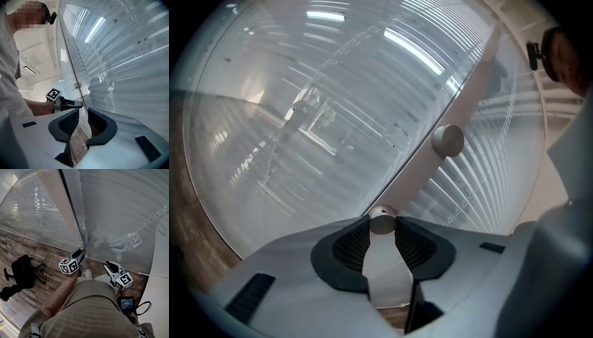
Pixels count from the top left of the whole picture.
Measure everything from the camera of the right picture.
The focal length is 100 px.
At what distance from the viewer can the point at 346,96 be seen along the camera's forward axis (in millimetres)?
113

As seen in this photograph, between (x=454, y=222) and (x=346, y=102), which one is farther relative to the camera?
(x=454, y=222)

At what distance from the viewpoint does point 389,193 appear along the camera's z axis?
0.350ft

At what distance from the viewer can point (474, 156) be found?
0.160m

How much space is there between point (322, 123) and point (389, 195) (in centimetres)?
12.7

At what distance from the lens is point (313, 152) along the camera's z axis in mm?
123

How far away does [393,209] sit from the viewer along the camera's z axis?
0.110 metres

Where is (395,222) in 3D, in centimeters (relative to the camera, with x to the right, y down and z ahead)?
(1.6, 5.7, 9.9)

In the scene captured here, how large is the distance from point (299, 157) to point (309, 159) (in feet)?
0.054

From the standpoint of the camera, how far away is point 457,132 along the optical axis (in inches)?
4.05

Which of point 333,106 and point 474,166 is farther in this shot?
point 474,166

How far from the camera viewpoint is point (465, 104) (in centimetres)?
9.3

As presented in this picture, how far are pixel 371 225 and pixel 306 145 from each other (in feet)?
0.444

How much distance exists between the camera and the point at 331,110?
115 millimetres

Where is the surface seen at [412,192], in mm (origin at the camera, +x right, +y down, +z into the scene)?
(36, 26, 107)

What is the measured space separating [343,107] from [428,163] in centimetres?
12.6
